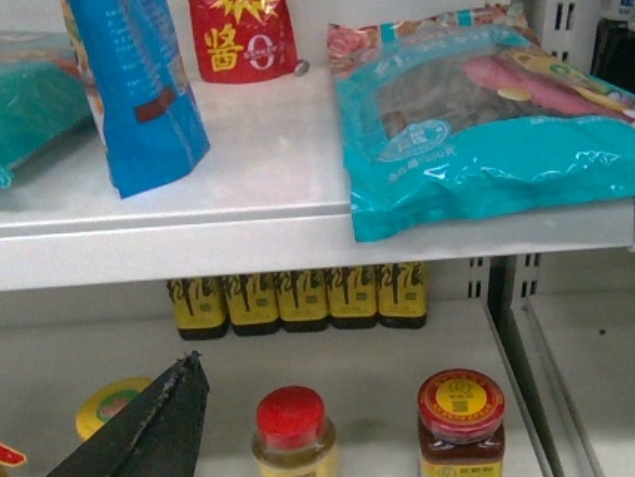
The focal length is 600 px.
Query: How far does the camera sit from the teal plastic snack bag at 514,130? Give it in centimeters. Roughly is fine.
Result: 31 cm.
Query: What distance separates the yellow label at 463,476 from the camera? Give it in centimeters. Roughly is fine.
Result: 46 cm.
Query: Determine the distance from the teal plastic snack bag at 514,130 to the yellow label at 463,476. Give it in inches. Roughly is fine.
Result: 12 in.
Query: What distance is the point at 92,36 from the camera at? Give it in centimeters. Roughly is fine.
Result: 32 cm.
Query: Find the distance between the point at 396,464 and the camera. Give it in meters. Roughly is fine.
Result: 0.55 m.
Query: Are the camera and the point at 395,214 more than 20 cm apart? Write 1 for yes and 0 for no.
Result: 1
